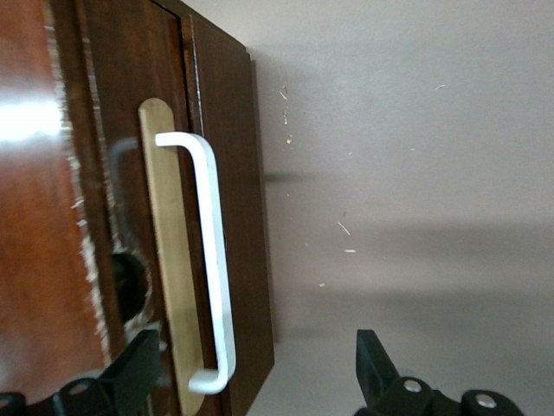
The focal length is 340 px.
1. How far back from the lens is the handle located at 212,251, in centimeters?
Maybe 19.1 cm.
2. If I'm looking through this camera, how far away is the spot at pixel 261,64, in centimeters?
That's 32.4 cm.
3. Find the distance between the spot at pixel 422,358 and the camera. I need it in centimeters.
Depth: 32.6 cm.
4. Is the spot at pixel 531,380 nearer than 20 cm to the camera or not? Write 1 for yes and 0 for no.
0
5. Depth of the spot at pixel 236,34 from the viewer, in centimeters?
The depth is 32.6 cm.
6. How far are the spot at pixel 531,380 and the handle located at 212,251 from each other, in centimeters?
Roughly 31.2 cm.
